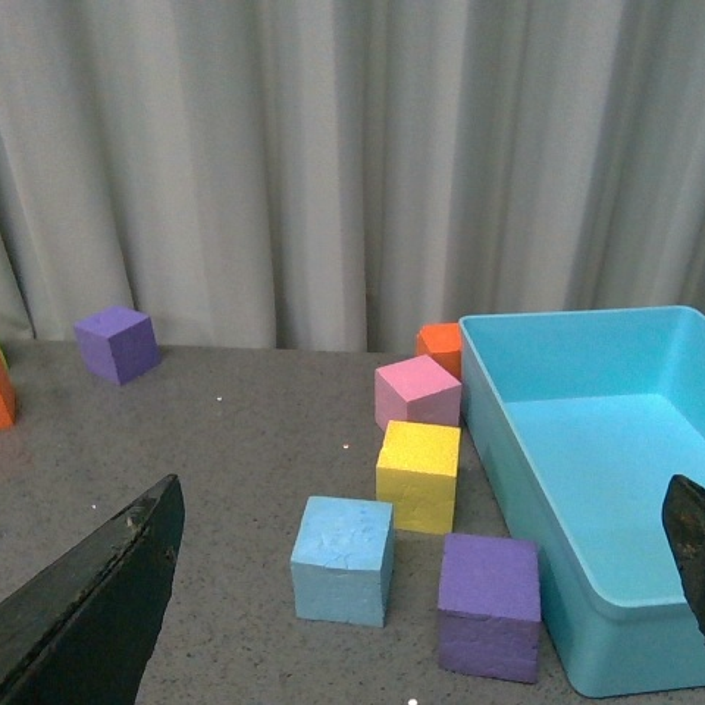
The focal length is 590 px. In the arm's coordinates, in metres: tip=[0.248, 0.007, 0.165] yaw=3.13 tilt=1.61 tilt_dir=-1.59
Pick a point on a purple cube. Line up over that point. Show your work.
Purple cube: pixel (489, 605)
Going straight down, the gripper lands: below the image
Error right in the image ≈ 0.057 m
Error up in the image ≈ 0.150 m
Image right, in the arm's axes = (cos(yaw), sin(yaw)) = (cos(3.13), sin(3.13)) = (-1.000, 0.012)
Image up, in the arm's axes = (-sin(yaw), cos(yaw)) = (-0.012, -1.000)
Move = error right × image right + error up × image up = 0.057 × (-1.000, 0.012) + 0.150 × (-0.012, -1.000) = (-0.059, -0.149) m
Target = tip + move = (0.248, 0.007) + (-0.059, -0.149) = (0.189, -0.142) m
Distance to move = √((-0.059)² + (-0.149)²) = 0.160 m
Already lined up (within 0.02 m)? 0.160 ≥ 0.02, so no
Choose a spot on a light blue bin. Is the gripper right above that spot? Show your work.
Light blue bin: pixel (635, 646)
Going straight down, the gripper lands: below the image
Error right in the image ≈ 0.131 m
Error up in the image ≈ 0.124 m
Image right, in the arm's axes = (cos(yaw), sin(yaw)) = (cos(3.13), sin(3.13)) = (-1.000, 0.012)
Image up, in the arm's axes = (-sin(yaw), cos(yaw)) = (-0.012, -1.000)
Move = error right × image right + error up × image up = 0.131 × (-1.000, 0.012) + 0.124 × (-0.012, -1.000) = (-0.132, -0.122) m
Target = tip + move = (0.248, 0.007) + (-0.132, -0.122) = (0.116, -0.115) m
Distance to move = √((-0.132)² + (-0.122)²) = 0.180 m
Lined up (within 0.02 m)? 0.180 ≥ 0.02, so no
